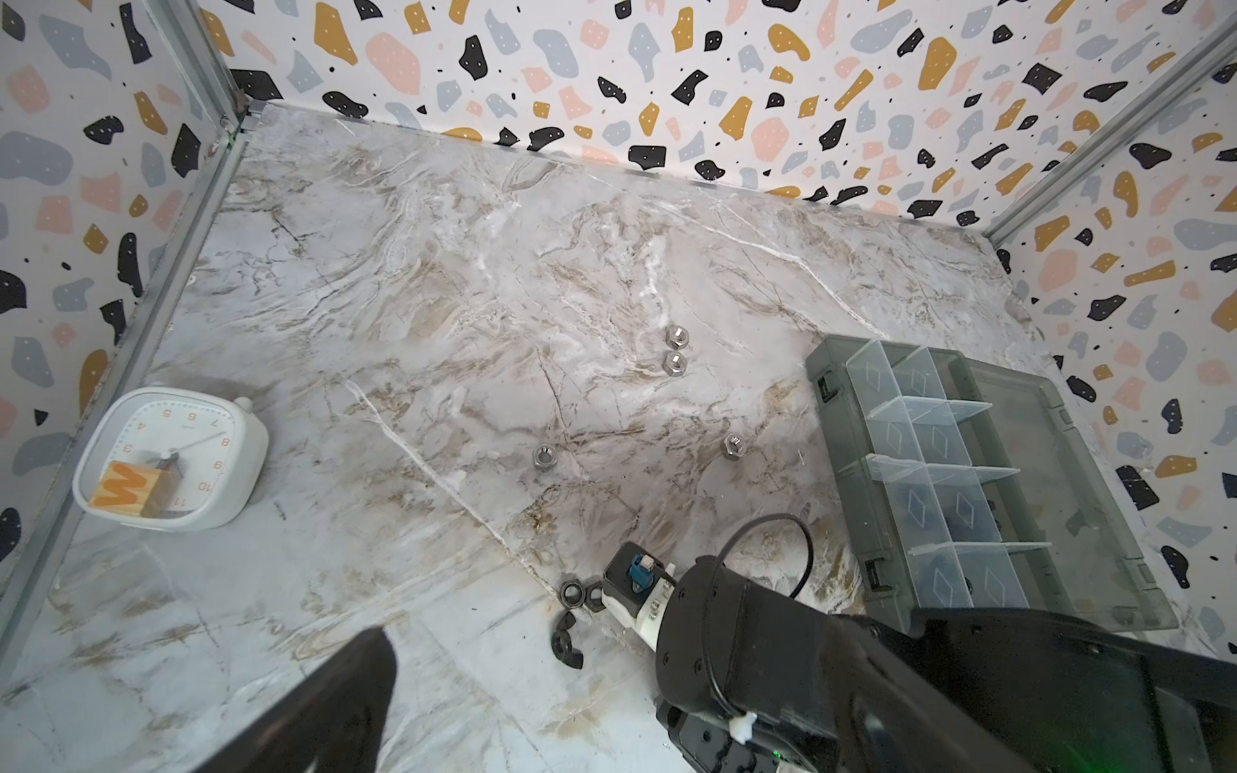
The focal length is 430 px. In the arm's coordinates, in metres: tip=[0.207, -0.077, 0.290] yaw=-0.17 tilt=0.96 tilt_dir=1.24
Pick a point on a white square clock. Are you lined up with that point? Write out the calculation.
White square clock: pixel (169, 462)
Going straight down, the gripper lands at: (524, 653)
Offset right in the image ≈ -0.263 m
Offset up in the image ≈ 0.115 m
Image right, in the arm's axes = (cos(yaw), sin(yaw)) = (cos(-0.17), sin(-0.17)) = (0.986, -0.169)
Image up, in the arm's axes = (-sin(yaw), cos(yaw)) = (0.169, 0.986)
Move = offset right × image right + offset up × image up = -0.263 × (0.986, -0.169) + 0.115 × (0.169, 0.986) = (-0.240, 0.158) m
New position = tip + move = (0.207, -0.077) + (-0.240, 0.158) = (-0.033, 0.081) m
Length of the move = √((-0.240)² + 0.158²) = 0.287 m
Lined up (within 0.02 m)? 0.287 ≥ 0.02, so no
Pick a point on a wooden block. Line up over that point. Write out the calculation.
Wooden block: pixel (130, 487)
Going straight down, the gripper lands at: (524, 653)
Offset right in the image ≈ -0.266 m
Offset up in the image ≈ 0.092 m
Image right, in the arm's axes = (cos(yaw), sin(yaw)) = (cos(-0.17), sin(-0.17)) = (0.986, -0.169)
Image up, in the arm's axes = (-sin(yaw), cos(yaw)) = (0.169, 0.986)
Move = offset right × image right + offset up × image up = -0.266 × (0.986, -0.169) + 0.092 × (0.169, 0.986) = (-0.247, 0.136) m
New position = tip + move = (0.207, -0.077) + (-0.247, 0.136) = (-0.040, 0.059) m
Length of the move = √((-0.247)² + 0.136²) = 0.282 m
Lined up already (within 0.02 m)? 0.282 ≥ 0.02, so no
